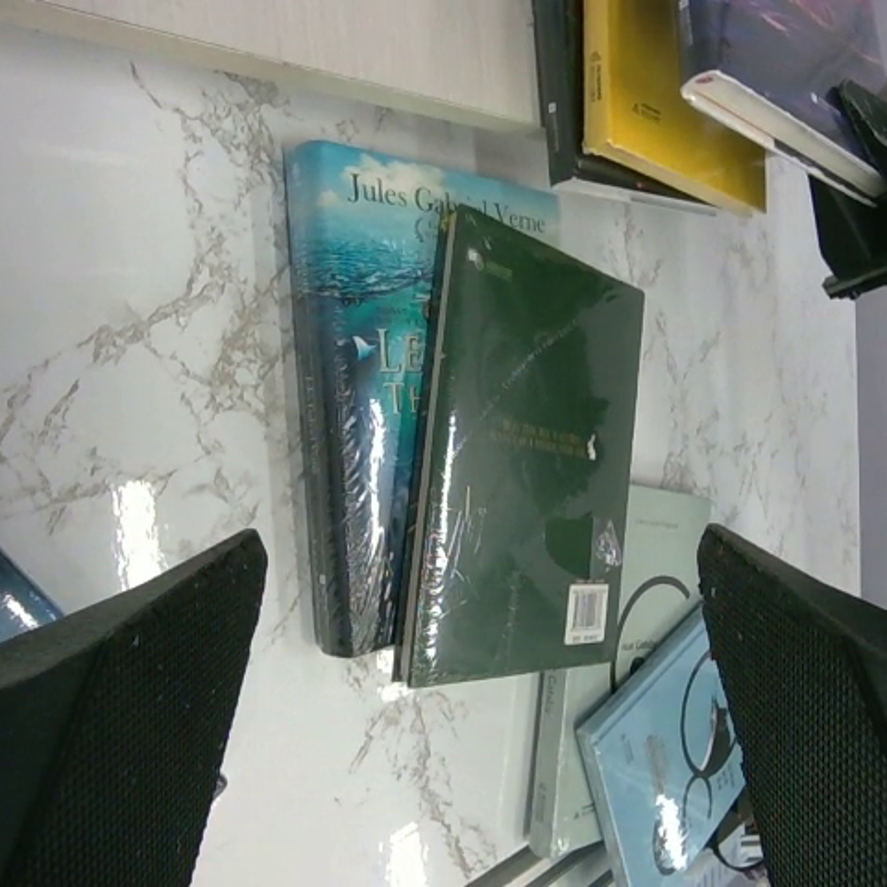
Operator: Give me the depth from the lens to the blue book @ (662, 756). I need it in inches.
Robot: 18.0
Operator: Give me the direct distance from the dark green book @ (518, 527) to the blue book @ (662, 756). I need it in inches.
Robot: 8.4
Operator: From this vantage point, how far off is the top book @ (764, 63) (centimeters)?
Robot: 28.1
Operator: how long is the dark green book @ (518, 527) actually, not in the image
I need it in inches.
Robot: 8.4
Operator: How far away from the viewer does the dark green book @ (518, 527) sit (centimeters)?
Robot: 35.3
